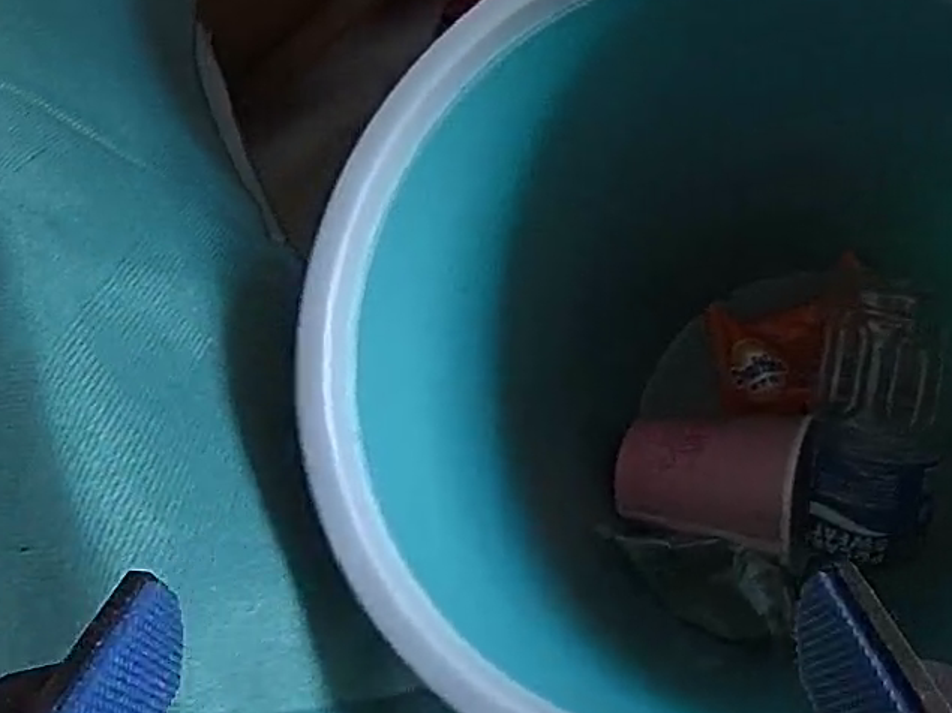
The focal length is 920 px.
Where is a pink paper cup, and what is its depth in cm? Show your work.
Pixel: (724, 481)
Endpoints: (698, 534), (715, 421)
Size in pixels = sqrt((715 - 698)^2 + (534 - 421)^2) = 114 px
Physical size: about 5.0 cm
Depth = focal length * physical size / size in pixels = 920 * 5.0 / 114 = 40.4 cm
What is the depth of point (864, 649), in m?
0.092
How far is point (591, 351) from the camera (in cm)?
40.7
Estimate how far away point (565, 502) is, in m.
0.367
